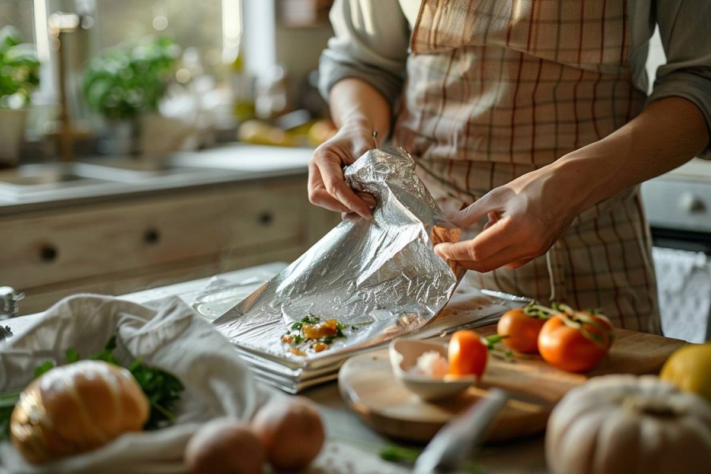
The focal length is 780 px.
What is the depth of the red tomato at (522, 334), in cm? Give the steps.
Opposite edges: (497, 324), (538, 335)
Physical span ≈ 4.8 cm
Span in the image = sqrt((538 - 497)^2 + (335 - 324)^2) = 42 px
Distance from the camera = focal length * physical span / span in the image = 780 * 4.8 / 42 = 89.1 cm
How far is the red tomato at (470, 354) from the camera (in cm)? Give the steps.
Opposite edges: (467, 330), (467, 376)
Physical span ≈ 4.5 cm
Span in the image = 376 - 330 = 46 px
Distance from the camera = focal length * physical span / span in the image = 780 * 4.5 / 46 = 76.3 cm
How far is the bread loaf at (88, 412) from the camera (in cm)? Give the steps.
Opposite edges: (10, 438), (145, 393)
Physical span ≈ 11.3 cm
Span in the image = sqrt((145 - 10)^2 + (438 - 393)^2) = 142 px
Distance from the camera = focal length * physical span / span in the image = 780 * 11.3 / 142 = 62.1 cm
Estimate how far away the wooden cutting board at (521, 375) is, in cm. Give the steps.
Opposite edges: (340, 371), (687, 342)
Physical span ≈ 34.6 cm
Span in the image = sqrt((687 - 340)^2 + (371 - 342)^2) = 348 px
Distance from the camera = focal length * physical span / span in the image = 780 * 34.6 / 348 = 77.6 cm
